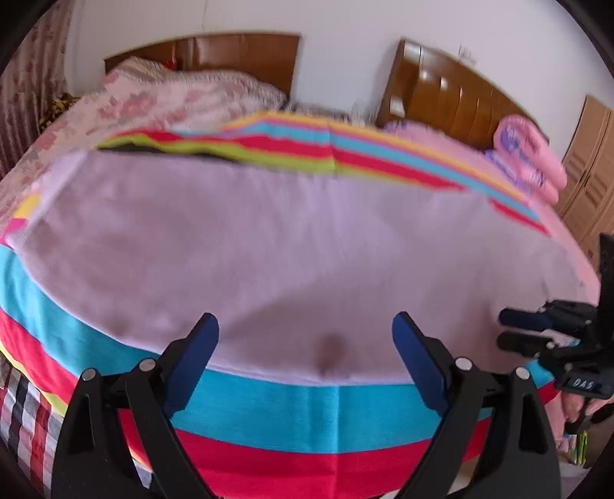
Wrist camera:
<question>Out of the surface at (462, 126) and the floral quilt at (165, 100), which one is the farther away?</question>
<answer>Ranking the surface at (462, 126) and the floral quilt at (165, 100) by depth, the farther comes out as the surface at (462, 126).</answer>
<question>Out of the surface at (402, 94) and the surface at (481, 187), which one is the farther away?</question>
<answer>Ranking the surface at (402, 94) and the surface at (481, 187) by depth, the farther comes out as the surface at (402, 94).</answer>
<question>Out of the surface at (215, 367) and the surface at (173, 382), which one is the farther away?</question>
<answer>Ranking the surface at (215, 367) and the surface at (173, 382) by depth, the farther comes out as the surface at (215, 367).</answer>
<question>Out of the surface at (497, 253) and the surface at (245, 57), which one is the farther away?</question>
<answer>Ranking the surface at (497, 253) and the surface at (245, 57) by depth, the farther comes out as the surface at (245, 57).</answer>
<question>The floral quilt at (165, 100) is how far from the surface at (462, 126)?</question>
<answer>The distance from the surface at (462, 126) to the floral quilt at (165, 100) is 186.6 centimeters.</answer>
